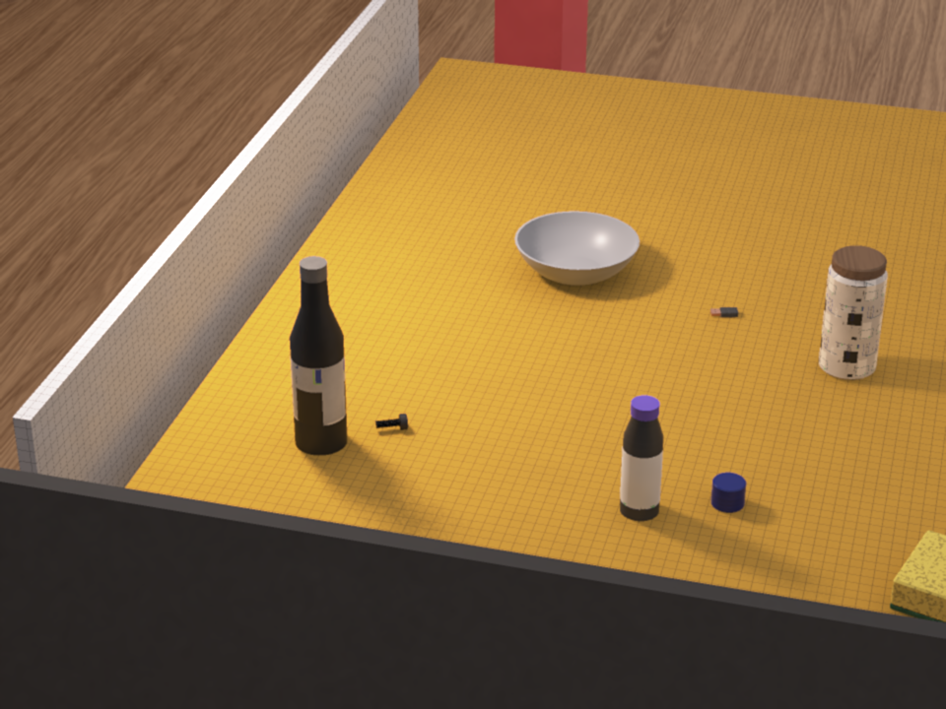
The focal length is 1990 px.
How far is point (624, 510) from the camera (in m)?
2.140
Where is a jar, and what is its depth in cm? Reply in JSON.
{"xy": [853, 312], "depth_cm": 232.6}
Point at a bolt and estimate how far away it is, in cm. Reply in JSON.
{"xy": [394, 422], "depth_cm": 228.0}
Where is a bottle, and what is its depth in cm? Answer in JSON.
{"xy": [641, 461], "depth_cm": 209.6}
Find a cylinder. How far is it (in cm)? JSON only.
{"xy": [728, 492], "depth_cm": 213.4}
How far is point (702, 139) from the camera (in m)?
2.961
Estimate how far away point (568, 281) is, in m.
2.545
